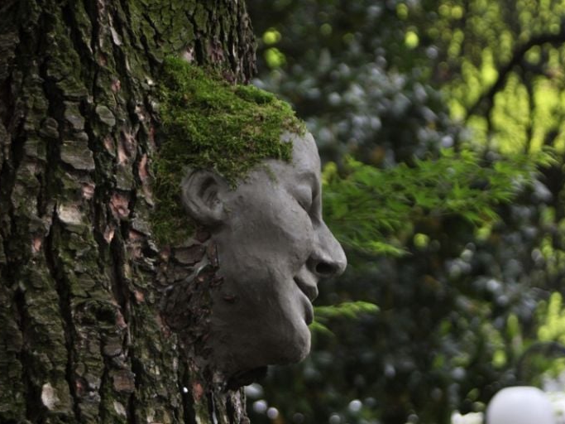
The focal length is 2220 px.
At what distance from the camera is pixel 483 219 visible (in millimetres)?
9629

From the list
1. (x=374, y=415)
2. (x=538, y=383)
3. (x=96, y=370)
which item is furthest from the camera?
(x=538, y=383)

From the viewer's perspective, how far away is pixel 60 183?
3994mm

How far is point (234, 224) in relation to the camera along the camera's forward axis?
4.15 metres

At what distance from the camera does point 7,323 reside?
3.85 m

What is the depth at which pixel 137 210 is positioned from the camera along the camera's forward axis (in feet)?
13.6

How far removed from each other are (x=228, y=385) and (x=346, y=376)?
724cm

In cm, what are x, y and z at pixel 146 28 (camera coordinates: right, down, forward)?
(-27, -36, 442)

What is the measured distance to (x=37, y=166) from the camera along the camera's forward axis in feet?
13.1

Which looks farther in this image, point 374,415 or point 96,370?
point 374,415

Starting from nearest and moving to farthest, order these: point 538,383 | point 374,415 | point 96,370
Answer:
1. point 96,370
2. point 374,415
3. point 538,383

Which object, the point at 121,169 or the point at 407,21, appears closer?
the point at 121,169

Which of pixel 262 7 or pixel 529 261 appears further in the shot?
pixel 529 261

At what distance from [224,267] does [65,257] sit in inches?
13.5

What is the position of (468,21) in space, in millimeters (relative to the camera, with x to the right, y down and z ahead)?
(1397, -1431, 16681)

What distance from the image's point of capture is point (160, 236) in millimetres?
4177

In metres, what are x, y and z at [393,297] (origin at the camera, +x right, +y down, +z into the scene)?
(0.59, 0.46, 11.92)

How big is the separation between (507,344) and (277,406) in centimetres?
264

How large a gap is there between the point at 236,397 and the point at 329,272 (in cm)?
36

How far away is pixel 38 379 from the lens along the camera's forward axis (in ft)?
12.5

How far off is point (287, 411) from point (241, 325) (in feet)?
21.3

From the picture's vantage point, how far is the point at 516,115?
54.8ft

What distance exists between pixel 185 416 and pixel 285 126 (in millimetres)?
615
